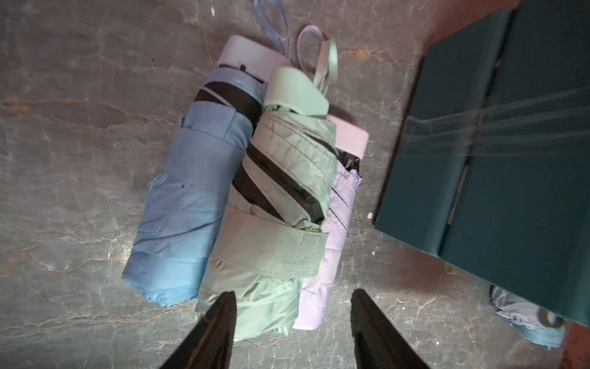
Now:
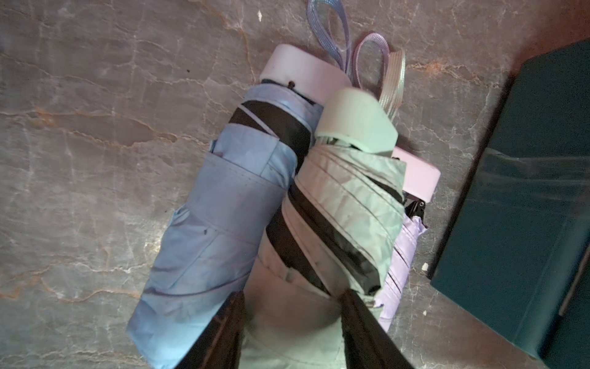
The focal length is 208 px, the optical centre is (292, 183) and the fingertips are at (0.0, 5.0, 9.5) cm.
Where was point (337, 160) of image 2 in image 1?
[281, 121]
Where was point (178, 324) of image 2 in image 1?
[168, 259]
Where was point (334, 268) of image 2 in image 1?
[286, 202]
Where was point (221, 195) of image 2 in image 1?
[192, 157]
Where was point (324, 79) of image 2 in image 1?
[268, 62]
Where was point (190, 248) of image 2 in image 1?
[171, 200]
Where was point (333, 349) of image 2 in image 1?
[291, 262]
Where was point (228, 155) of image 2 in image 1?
[195, 126]
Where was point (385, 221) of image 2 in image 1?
[321, 165]
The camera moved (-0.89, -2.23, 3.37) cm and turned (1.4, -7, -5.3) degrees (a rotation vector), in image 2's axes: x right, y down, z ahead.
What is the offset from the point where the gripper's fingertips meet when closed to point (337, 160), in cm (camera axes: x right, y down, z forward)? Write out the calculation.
Same point in image 1: (281, 121)
Lens distortion: small, but non-square pixels can throw off triangulation
Depth ≈ 9.3 cm
Right of the camera = (x - centre x) * depth / focal length = (337 - 292) * 9.3 / 208 = 2.0 cm
Down from the camera = (y - centre y) * depth / focal length = (160 - 183) * 9.3 / 208 = -1.0 cm
From the fingertips = (right, down, depth) - fingertips = (2.0, -1.0, 9.3) - (0.0, 5.0, 9.5) = (2.0, -6.0, -0.2) cm
Is that point where the fingertips would close? no
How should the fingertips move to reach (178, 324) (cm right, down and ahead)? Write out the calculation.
Same point in image 1: (168, 259)
Lens distortion: small
Corrected for the turn = (168, 259) rotated by (-1.4, 7, 5.3) degrees = (193, 250)
Disparity in y = 250 - 324 = -74 px
Pixels from centre = 250 - 183 = 67 px
Depth = (focal length * move down - pixels from centre * move ahead) / disparity = (208 * (-2.23) - 67 * 3.37) / (-74) = (-463.84 - 225.79) / (-74) = -689.63 / (-74) = 9.3 cm
Right of the camera ≈ -5.1 cm
Down from the camera ≈ 6.0 cm
From the fingertips = (right, down, depth) - fingertips = (-5.1, 6.0, 9.3) - (0.0, 5.0, 9.5) = (-5.1, 1.0, -0.2) cm
Is that point where the fingertips would close? no
